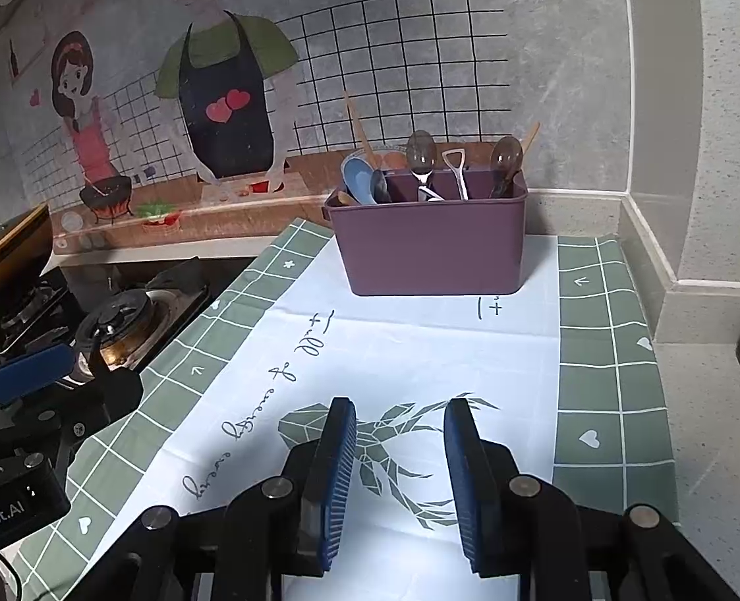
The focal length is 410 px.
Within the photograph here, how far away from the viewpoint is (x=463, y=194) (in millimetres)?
395

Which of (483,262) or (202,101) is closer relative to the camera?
(483,262)

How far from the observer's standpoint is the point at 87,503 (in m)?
0.247

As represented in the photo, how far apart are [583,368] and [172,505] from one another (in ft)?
1.116

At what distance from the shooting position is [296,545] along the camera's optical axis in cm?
6.8

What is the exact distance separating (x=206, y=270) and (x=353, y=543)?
0.452m

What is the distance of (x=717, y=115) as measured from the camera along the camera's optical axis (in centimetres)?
18.5

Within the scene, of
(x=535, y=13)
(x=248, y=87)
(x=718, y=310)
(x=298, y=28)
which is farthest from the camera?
(x=248, y=87)

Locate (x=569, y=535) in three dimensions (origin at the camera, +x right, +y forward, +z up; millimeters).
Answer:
(35, 57, -42)

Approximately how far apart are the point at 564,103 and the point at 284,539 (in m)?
0.482

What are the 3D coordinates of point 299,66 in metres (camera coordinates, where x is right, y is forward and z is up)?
(-0.096, 0.459, 0.302)

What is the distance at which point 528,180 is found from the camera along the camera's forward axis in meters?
0.459

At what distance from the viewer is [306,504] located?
7.4 centimetres

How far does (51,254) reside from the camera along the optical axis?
91.6 centimetres

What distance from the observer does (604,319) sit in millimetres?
325

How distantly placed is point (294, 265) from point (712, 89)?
18.99 inches

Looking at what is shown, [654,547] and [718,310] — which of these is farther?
[718,310]
